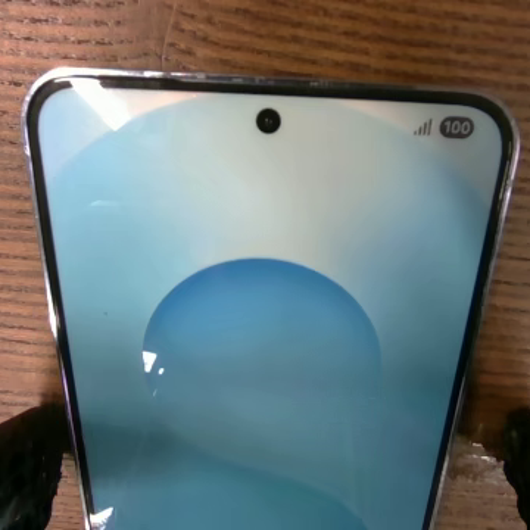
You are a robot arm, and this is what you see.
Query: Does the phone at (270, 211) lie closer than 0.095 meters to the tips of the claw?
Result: yes
